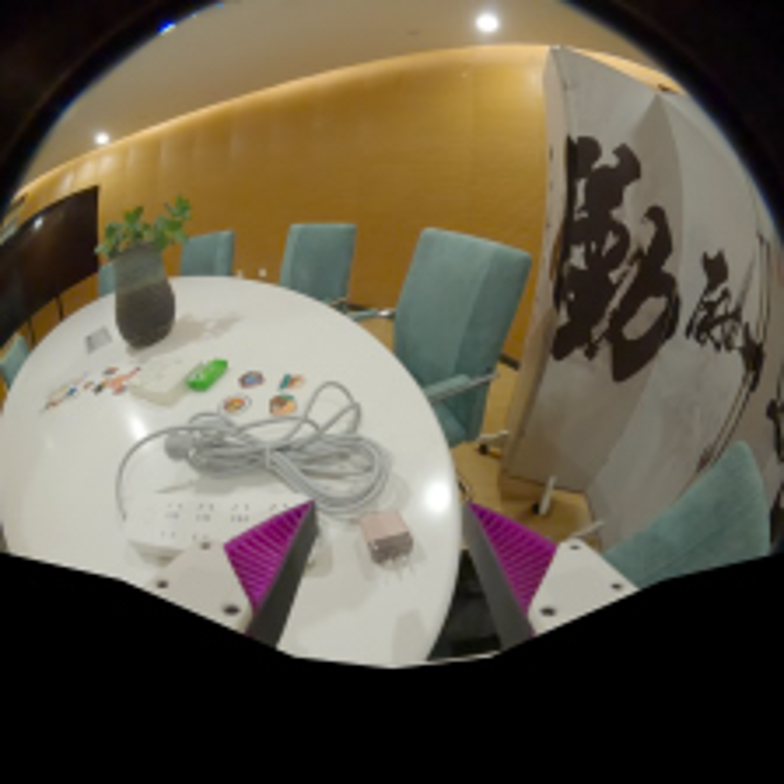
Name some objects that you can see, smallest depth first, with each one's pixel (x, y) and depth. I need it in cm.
white power strip: [162, 526], 22.3 cm
coiled grey cable: [211, 442], 31.5 cm
white power strip: [162, 379], 44.8 cm
round sticker: [236, 404], 45.3 cm
round sticker: [281, 404], 46.0 cm
green plastic object: [204, 376], 48.2 cm
round sticker: [288, 383], 51.3 cm
round sticker: [250, 379], 51.7 cm
teal chair: [460, 295], 88.3 cm
teal chair: [316, 260], 137.6 cm
teal chair: [211, 253], 154.4 cm

